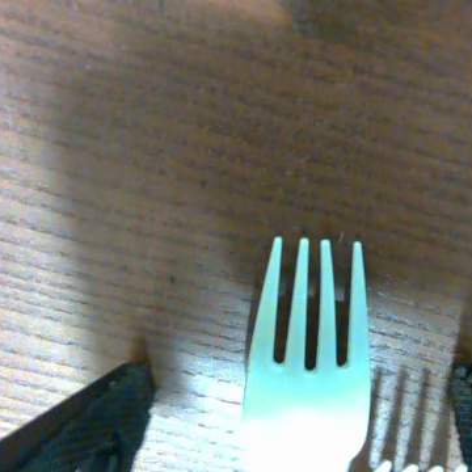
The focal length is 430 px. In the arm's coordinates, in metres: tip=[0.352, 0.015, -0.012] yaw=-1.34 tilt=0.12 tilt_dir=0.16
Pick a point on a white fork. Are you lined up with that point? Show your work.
White fork: at (306, 405)
Going straight down, the gripper lands at: (292, 387)
Offset right in the picture: about 0.003 m
Offset up in the picture: about 0.004 m
Picture right, in the arm's axes = (cos(yaw), sin(yaw)) = (cos(-1.34), sin(-1.34)) = (0.229, -0.973)
Picture up, in the arm's axes = (-sin(yaw), cos(yaw)) = (0.973, 0.229)
Move = offset right * picture right + offset up * picture up = 0.003 * (0.229, -0.973) + 0.004 * (0.973, 0.229) = (0.005, -0.002) m
New position = tip + move = (0.352, 0.015) + (0.005, -0.002) = (0.357, 0.013) m
Length of the move = sqrt(0.005^2 + (-0.002)^2) = 0.005 m
Lined up (within 0.02 m)? 0.005 < 0.02, so yes
